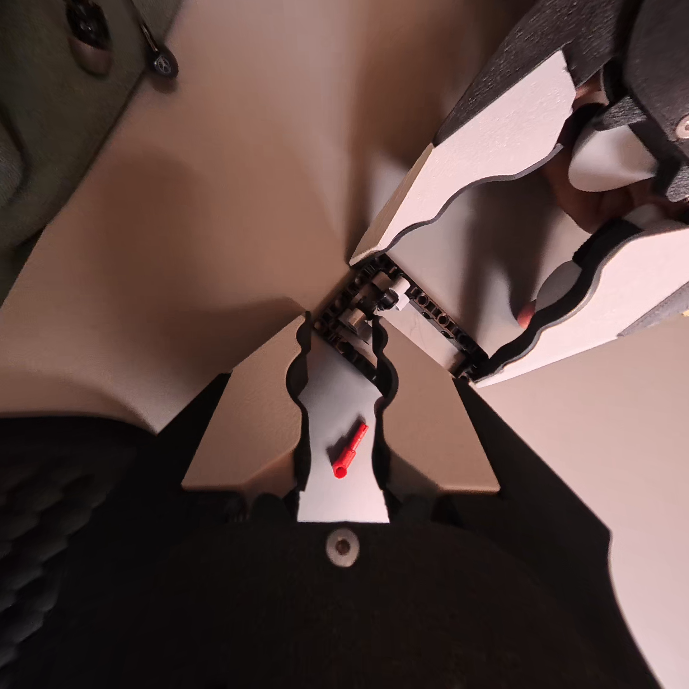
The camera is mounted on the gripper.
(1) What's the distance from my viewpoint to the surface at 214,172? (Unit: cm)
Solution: Around 14.9 centimetres
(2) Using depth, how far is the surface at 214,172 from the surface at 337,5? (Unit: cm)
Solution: Around 11.0 centimetres
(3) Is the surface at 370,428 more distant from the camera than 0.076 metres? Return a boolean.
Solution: True
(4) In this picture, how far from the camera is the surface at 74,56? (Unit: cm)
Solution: Around 11.4 centimetres
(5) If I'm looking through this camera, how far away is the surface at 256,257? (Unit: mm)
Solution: Around 154 millimetres
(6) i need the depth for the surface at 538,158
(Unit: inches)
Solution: Around 3.9 inches
